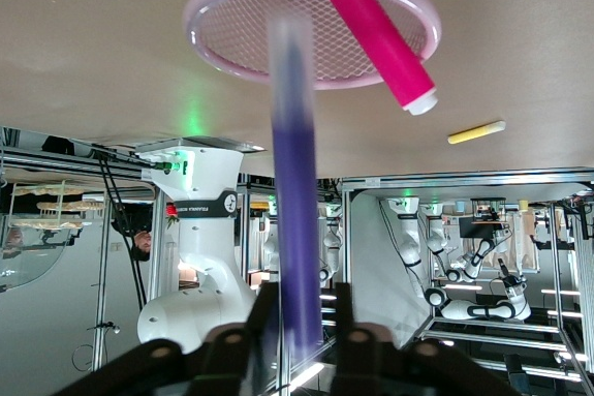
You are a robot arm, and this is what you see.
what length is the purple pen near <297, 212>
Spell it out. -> One hundred twenty-three millimetres.
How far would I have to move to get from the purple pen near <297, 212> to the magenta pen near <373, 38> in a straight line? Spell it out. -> Seventy-three millimetres.
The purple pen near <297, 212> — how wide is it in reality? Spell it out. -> Fourteen millimetres.
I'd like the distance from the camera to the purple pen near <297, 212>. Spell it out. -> One hundred thirty-nine millimetres.
